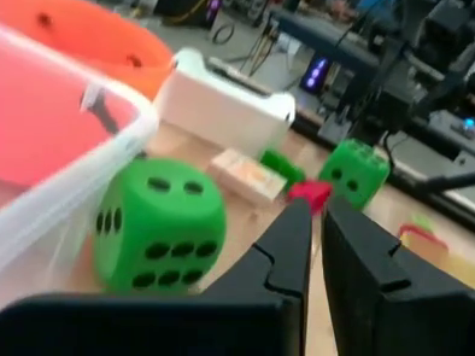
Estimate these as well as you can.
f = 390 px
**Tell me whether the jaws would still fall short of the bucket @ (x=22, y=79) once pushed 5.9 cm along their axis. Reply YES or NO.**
YES

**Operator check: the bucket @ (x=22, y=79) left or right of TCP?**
left

